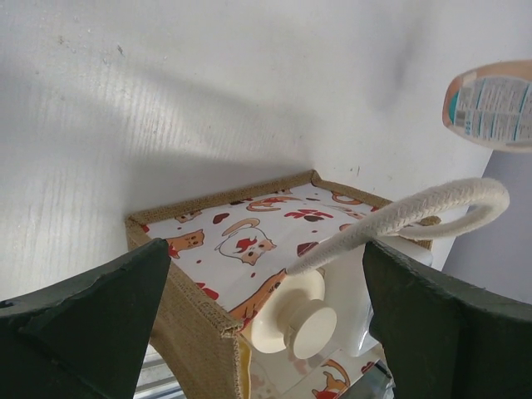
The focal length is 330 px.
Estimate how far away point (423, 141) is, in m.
0.53
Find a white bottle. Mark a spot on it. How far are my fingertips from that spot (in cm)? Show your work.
Where the fingertips would meet: pixel (266, 242), depth ≈ 14.9 cm
White bottle: pixel (294, 320), depth ≈ 20.4 cm
Forward = object depth − fingertip depth = 20.4 − 14.9 = 5.5 cm
Right of the fingertips ≈ 1.8 cm
Down from the fingertips ≈ 5.6 cm
Total distance = √(forward² + right² + down²) = √(5.5² + 1.8² + 5.6²) = 8.1 cm
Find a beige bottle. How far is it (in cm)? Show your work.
Pixel: (488, 100)
Opposite edges: (487, 66), (487, 145)
Size in pixels = 145 − 66 = 79 px
True size ≈ 8.1 cm
Distance = focal length × true size ÷ size in pixels = 330 × 8.1 ÷ 79 = 33.8 cm
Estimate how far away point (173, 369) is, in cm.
27.7
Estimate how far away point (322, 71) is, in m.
0.34
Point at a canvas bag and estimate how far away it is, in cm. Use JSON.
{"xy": [204, 309], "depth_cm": 17.3}
